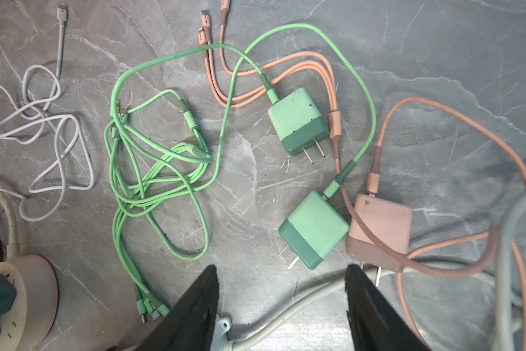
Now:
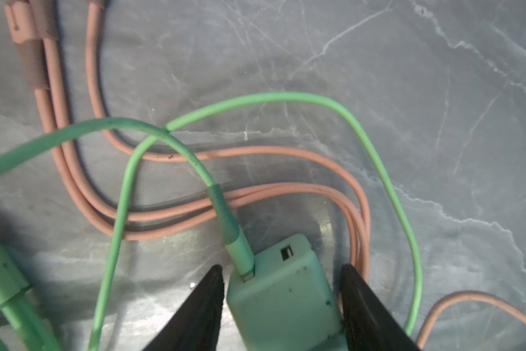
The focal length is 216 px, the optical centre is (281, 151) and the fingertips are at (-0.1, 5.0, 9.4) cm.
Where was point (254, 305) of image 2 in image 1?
[278, 108]
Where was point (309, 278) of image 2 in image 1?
[300, 95]
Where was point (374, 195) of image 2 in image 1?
[346, 74]
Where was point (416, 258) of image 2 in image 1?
[370, 101]
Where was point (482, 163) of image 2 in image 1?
[421, 42]
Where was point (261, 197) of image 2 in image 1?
[282, 77]
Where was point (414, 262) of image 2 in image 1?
[369, 104]
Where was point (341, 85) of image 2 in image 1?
[321, 26]
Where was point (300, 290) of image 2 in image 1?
[296, 100]
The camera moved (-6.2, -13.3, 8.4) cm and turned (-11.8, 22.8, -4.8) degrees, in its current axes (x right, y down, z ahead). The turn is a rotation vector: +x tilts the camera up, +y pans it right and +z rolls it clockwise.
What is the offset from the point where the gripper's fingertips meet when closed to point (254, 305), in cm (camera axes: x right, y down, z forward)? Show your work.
Match in image 1: (278, 108)
Lens distortion: small
Corrected for the turn = (278, 108) rotated by (11.8, -22.8, 4.8) degrees = (189, 48)
Parallax in y = 48 − 305 = -257 px
Pixels from centre = 48 − 151 = -103 px
Depth = (focal length × move down − pixels from centre × move ahead) ÷ parallax = (216 × (-13.3) − (-103) × 8.4) ÷ (-257) = (-2872.8 − (-865.2)) ÷ (-257) = -2007.6 ÷ (-257) = 7.8 cm
Right of the camera ≈ -1.0 cm
Down from the camera ≈ 5.2 cm
From the fingertips = (right, down, depth) − fingertips = (-1.0, 5.2, 7.8) − (-0.1, 5.0, 9.4) = (-0.9, 0.2, -1.6) cm
Between the fingers? yes
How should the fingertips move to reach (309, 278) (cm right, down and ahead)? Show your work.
Match in image 1: (300, 95)
Lens distortion: small
Corrected for the turn = (300, 95) rotated by (11.8, -22.8, 4.8) degrees = (217, 38)
Parallax in y = 38 − 278 = -240 px
Pixels from centre = 38 − 151 = -113 px
Depth = (focal length × move down − pixels from centre × move ahead) ÷ parallax = (216 × (-13.3) − (-113) × 8.4) ÷ (-240) = (-2872.8 − (-949.2)) ÷ (-240) = -1923.6 ÷ (-240) = 8.0 cm
Right of the camera ≈ 1.0 cm
Down from the camera ≈ 4.4 cm
From the fingertips = (right, down, depth) − fingertips = (1.0, 4.4, 8.0) − (-0.1, 5.0, 9.4) = (1.1, -0.6, -1.4) cm
Between the fingers? maybe
